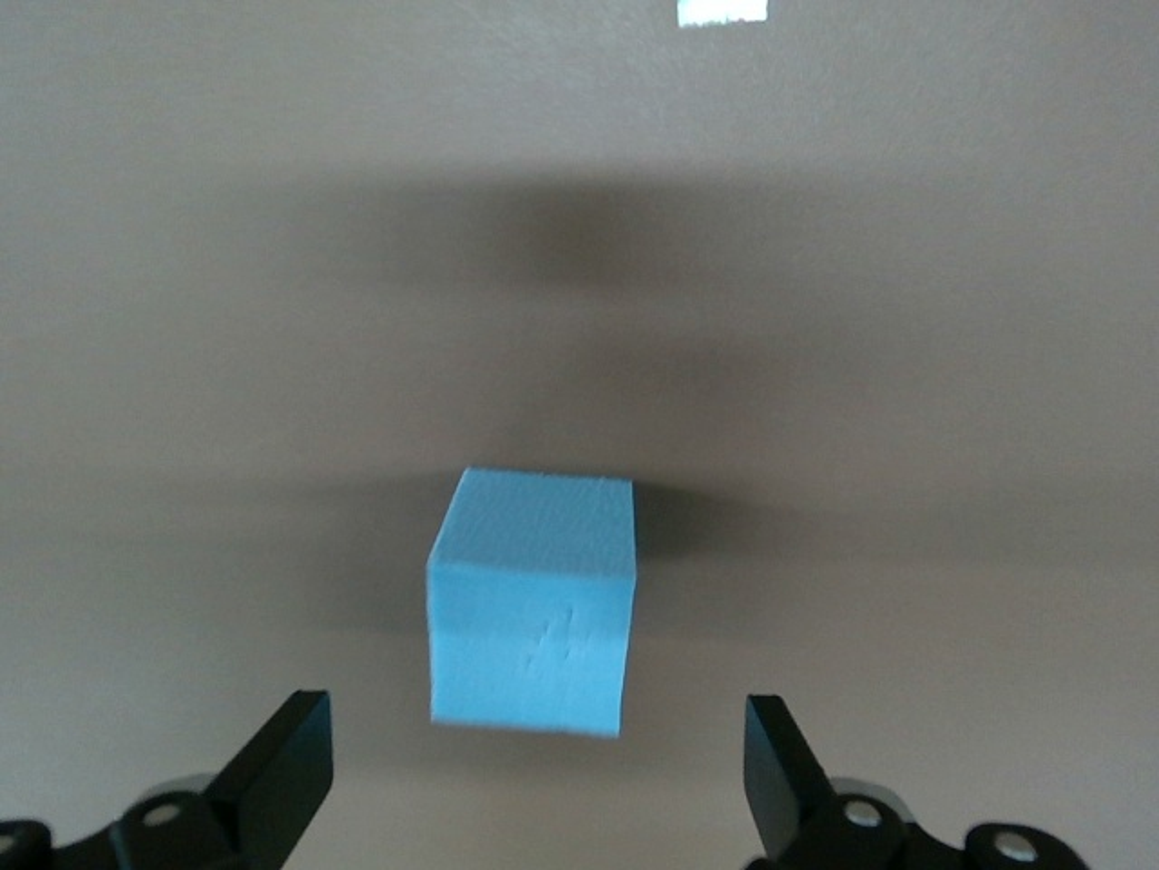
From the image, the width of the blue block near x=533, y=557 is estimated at 5.4cm.
